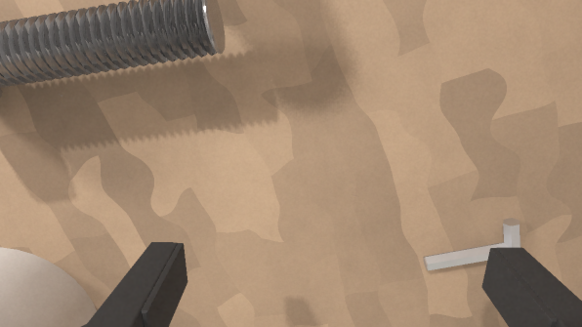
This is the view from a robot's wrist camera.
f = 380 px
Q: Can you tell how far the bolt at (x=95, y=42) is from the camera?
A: 11.2cm.
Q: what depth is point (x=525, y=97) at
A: 14.5cm.
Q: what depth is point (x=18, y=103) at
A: 15.2cm.
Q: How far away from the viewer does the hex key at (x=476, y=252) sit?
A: 16.4cm.
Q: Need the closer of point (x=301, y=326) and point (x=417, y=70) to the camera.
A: Point (x=417, y=70).
